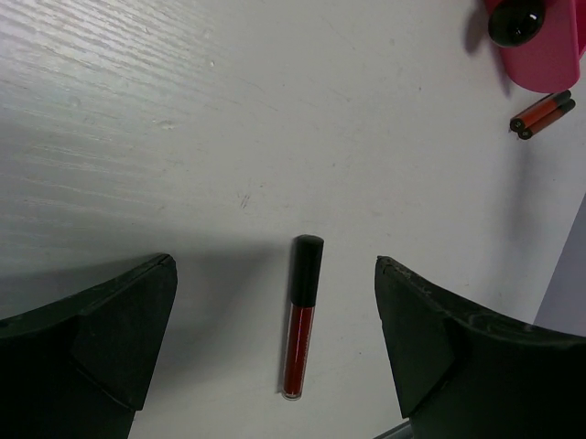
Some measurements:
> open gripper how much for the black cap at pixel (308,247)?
1.5 centimetres
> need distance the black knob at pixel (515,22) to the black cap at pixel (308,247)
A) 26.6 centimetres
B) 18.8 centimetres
B
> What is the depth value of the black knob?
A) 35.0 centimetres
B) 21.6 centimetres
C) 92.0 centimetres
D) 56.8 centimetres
B
